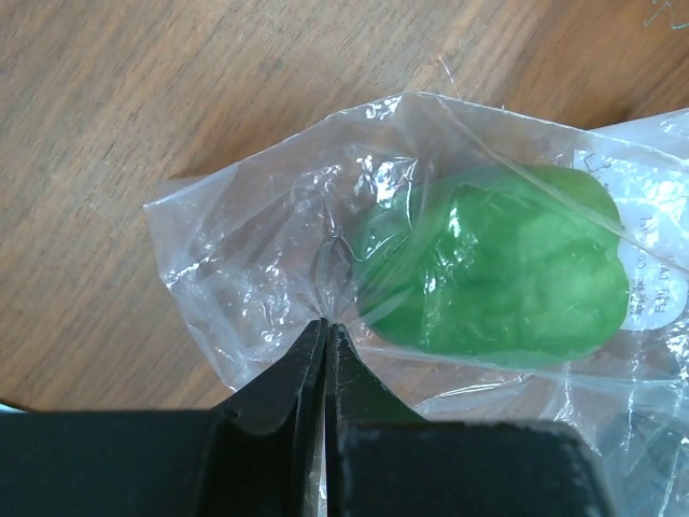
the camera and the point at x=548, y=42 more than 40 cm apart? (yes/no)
No

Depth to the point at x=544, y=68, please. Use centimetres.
16.9

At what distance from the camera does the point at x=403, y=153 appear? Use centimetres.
16.6

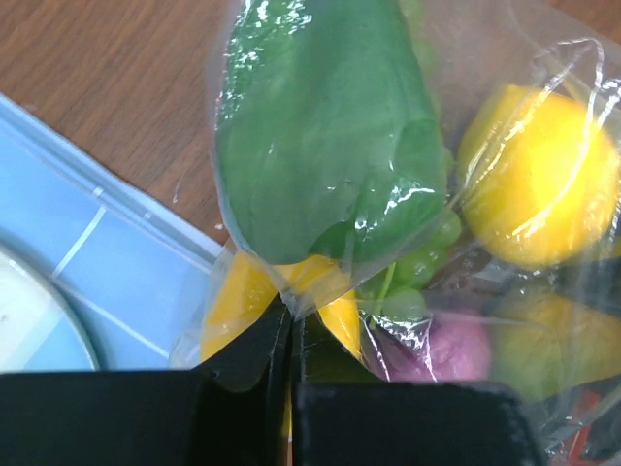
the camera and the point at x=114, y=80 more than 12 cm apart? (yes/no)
Yes

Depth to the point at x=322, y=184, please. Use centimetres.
13.2

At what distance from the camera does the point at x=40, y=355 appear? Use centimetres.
19.5

